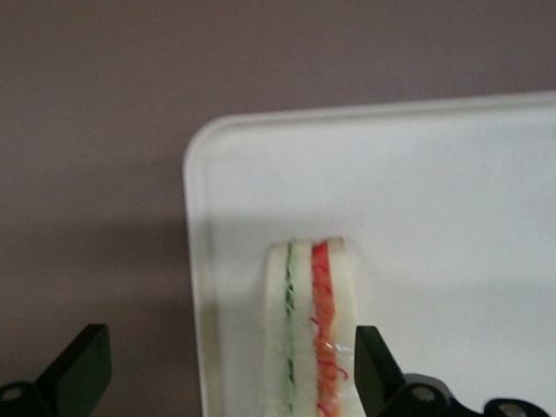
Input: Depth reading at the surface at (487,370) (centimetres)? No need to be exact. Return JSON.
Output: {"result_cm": 27}
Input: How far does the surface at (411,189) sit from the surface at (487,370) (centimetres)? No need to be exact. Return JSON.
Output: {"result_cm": 13}
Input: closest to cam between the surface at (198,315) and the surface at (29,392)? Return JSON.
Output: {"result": "surface at (29,392)"}
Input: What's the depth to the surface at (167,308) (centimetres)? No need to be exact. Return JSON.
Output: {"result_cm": 29}
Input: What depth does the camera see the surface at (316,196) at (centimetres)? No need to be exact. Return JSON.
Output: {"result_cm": 27}
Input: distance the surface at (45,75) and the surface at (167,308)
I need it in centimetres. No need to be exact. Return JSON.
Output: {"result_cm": 18}
